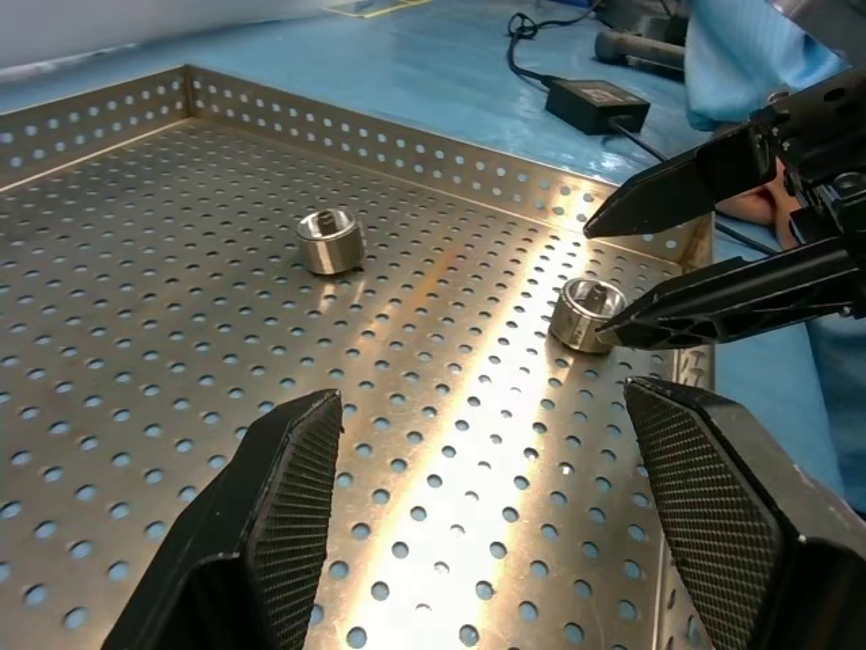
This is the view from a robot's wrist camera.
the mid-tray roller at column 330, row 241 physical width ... 3.2 centimetres
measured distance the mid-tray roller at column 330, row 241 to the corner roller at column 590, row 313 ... 13.1 centimetres
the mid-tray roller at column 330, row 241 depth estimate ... 26.9 centimetres
